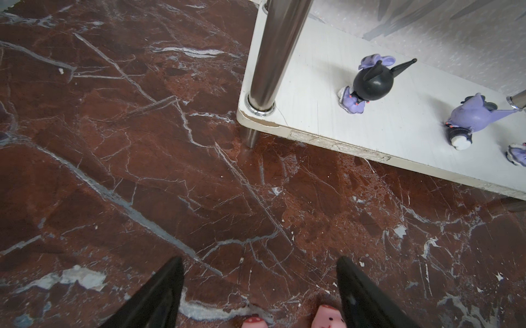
Once the picture is rotated 180 degrees, which would have the larger top-origin y pixel value, the black-and-lilac figurine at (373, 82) or the pink pig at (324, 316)?
A: the pink pig B: the black-and-lilac figurine
B
If you stood in front of the camera looking at it, would the black-and-lilac figurine be on your left?
A: yes B: no
A
